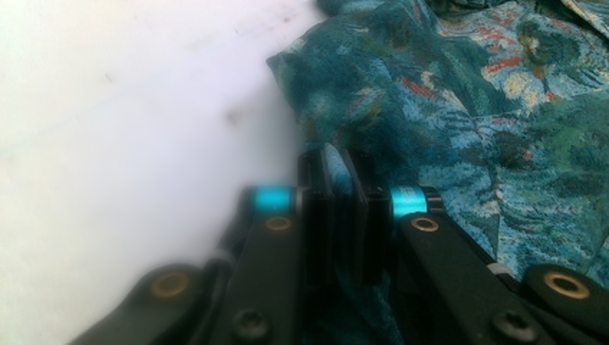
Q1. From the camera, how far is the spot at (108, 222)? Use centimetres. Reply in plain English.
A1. Approximately 10.3cm.

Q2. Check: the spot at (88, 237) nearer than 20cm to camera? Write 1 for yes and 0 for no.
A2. 1

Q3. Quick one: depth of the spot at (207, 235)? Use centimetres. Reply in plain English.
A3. It's roughly 10.4cm from the lens.

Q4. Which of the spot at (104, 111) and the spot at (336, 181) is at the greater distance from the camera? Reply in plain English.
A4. The spot at (104, 111).

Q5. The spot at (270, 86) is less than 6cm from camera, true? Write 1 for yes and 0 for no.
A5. 0

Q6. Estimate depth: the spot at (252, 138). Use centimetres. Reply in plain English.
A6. Roughly 12.6cm from the viewpoint.

